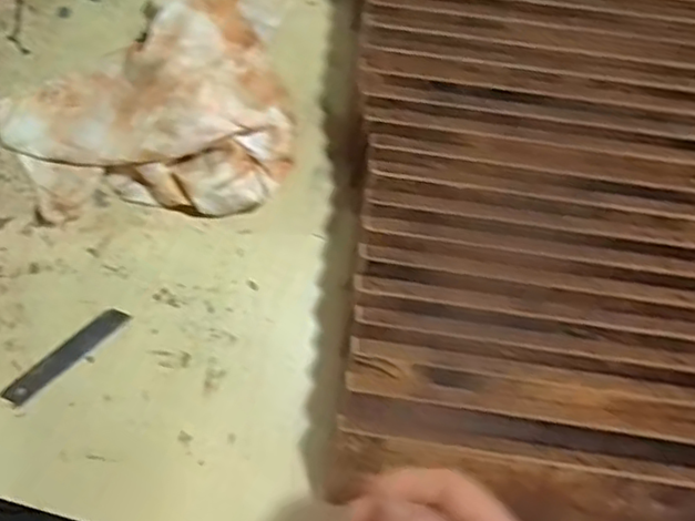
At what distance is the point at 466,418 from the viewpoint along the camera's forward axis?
1.515 feet

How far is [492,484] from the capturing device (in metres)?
0.458

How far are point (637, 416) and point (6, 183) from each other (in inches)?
17.73

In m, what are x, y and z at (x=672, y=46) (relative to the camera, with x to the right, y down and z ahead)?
(0.224, -0.152, 0.544)

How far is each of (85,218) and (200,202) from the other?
0.086m

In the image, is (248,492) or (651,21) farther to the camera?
(651,21)

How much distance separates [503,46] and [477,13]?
0.030 meters

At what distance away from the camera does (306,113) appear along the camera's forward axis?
1.783 ft

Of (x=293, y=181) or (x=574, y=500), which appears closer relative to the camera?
(x=574, y=500)

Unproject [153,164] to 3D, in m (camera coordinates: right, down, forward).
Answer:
(-0.139, -0.069, 0.493)

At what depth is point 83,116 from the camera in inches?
20.09

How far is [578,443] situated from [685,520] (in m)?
0.082

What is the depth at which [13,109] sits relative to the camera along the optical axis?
49.9 centimetres

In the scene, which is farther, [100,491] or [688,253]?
[688,253]

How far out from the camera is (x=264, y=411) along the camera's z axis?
49.0cm

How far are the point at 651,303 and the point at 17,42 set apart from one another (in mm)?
489

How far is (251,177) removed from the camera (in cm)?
49.2

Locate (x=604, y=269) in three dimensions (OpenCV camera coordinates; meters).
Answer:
(0.160, 0.005, 0.494)

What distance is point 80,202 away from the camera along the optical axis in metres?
0.486

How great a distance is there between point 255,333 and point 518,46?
27.3 cm

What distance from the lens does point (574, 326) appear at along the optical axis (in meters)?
0.482
